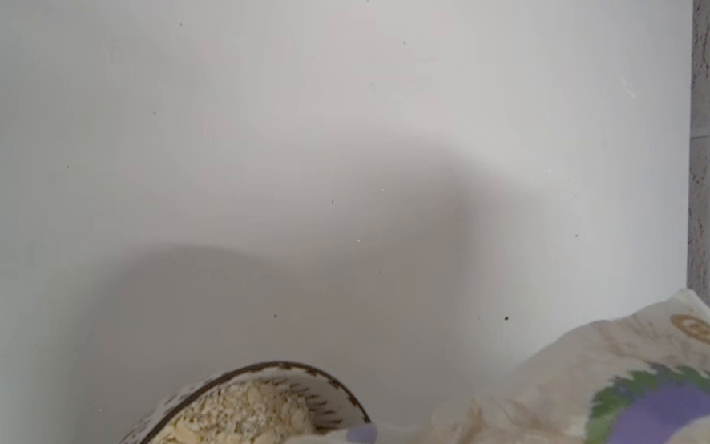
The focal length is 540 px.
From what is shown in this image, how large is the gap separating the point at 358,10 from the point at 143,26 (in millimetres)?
112

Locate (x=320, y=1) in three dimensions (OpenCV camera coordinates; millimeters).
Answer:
(-17, -98, 247)

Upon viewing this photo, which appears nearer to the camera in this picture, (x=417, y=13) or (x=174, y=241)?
(x=174, y=241)

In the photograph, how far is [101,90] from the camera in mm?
183

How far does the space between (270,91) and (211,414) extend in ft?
0.405

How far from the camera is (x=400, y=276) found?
0.285 metres

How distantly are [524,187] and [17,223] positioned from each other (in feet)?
0.982

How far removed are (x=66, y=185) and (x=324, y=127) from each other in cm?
11.3

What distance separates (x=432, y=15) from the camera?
0.303m

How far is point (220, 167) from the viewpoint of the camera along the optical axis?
21.4 centimetres

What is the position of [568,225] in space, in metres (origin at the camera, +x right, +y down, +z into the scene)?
(0.160, 0.001, 0.413)

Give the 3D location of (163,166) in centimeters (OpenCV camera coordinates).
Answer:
(-7.2, -2.0, 19.8)

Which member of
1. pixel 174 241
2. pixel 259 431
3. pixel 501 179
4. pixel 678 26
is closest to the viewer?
pixel 259 431

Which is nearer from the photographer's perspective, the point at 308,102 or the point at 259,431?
the point at 259,431

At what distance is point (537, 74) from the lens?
38.3cm

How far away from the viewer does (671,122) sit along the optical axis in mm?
571

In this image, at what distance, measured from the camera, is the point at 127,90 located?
188 millimetres

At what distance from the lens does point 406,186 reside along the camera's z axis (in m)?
0.288

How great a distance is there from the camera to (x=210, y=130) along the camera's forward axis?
0.211m

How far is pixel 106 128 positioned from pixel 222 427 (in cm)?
10.2

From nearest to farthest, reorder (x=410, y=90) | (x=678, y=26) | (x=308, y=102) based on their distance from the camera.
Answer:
(x=308, y=102) → (x=410, y=90) → (x=678, y=26)

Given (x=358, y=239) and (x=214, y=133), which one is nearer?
(x=214, y=133)

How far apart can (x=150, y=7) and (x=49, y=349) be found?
11.6cm
